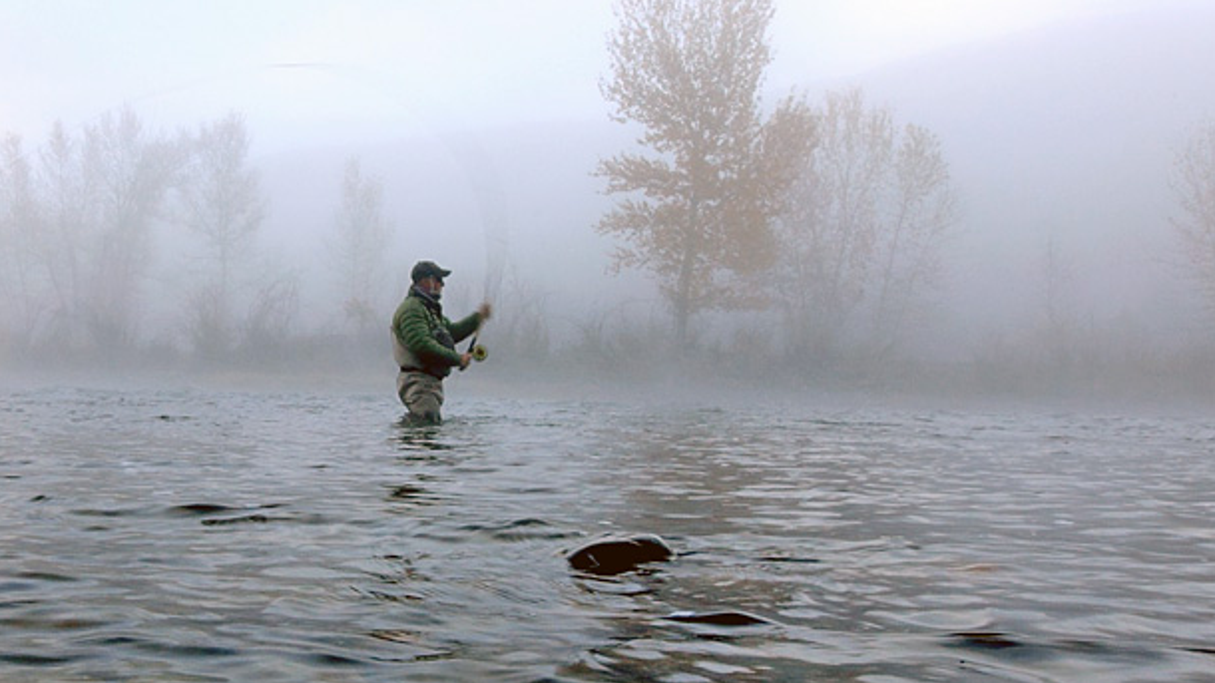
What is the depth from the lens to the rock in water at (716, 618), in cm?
428.5
